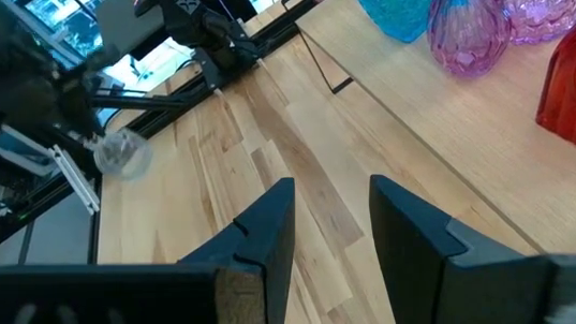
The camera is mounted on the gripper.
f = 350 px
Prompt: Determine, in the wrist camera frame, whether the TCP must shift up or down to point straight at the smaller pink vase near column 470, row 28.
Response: up

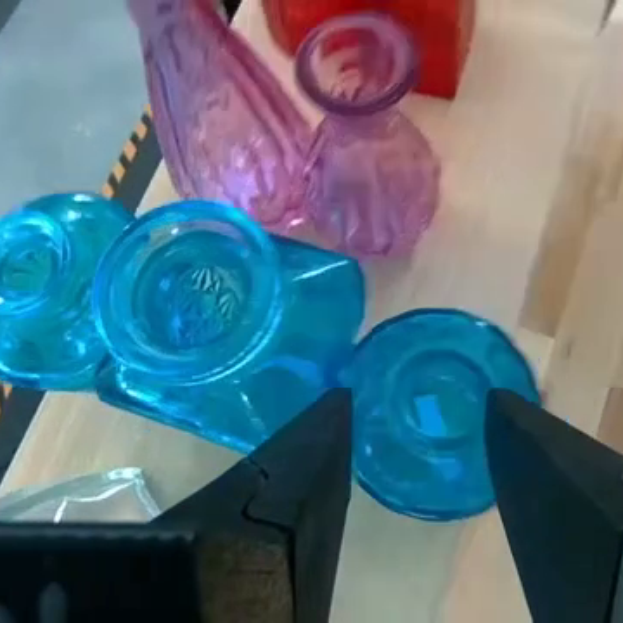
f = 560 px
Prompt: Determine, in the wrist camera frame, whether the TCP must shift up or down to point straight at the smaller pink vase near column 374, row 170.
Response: up

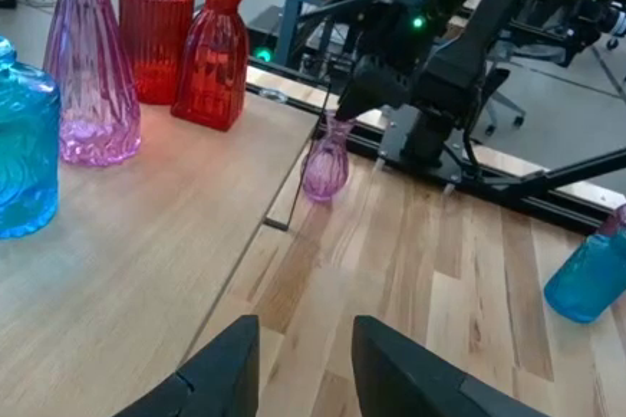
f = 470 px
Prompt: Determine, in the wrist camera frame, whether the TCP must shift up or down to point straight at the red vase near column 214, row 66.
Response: up

